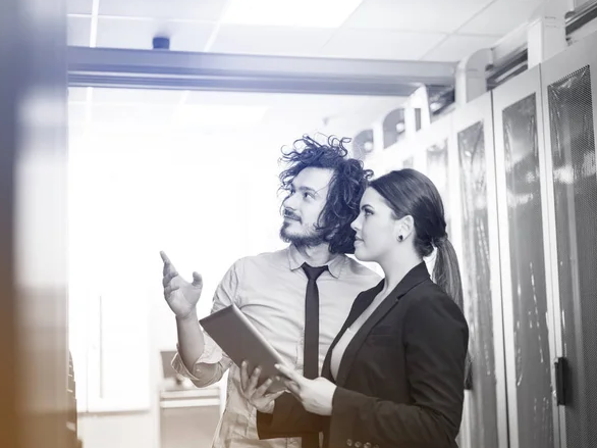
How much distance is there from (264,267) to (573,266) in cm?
94

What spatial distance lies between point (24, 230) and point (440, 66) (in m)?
1.53

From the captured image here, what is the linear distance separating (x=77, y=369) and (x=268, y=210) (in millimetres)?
757

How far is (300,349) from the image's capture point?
2485mm

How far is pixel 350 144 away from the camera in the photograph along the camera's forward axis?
104 inches

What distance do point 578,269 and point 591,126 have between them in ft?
1.41

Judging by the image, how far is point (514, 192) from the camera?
2.72 meters

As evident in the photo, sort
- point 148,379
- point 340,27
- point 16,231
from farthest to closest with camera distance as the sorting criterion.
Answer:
point 340,27
point 148,379
point 16,231

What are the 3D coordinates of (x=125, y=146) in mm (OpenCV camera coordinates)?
(-562, -252, 2677)

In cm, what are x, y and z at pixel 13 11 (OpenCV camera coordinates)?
(-72, -54, 208)

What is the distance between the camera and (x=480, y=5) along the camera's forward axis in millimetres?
3620

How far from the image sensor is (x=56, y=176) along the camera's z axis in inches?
92.5

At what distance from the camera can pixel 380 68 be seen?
2.84 metres

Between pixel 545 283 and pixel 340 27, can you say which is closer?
pixel 545 283

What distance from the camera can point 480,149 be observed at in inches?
111

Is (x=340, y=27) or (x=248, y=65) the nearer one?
(x=248, y=65)

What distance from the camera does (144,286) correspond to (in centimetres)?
255

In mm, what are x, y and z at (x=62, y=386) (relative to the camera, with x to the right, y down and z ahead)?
(-671, 461, 2341)

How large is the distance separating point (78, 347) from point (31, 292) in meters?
0.40

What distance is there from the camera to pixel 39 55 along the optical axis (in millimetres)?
2200

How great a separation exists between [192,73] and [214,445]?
1.18 metres

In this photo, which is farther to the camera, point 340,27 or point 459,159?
point 340,27

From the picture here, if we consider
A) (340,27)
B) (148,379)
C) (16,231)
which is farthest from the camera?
(340,27)
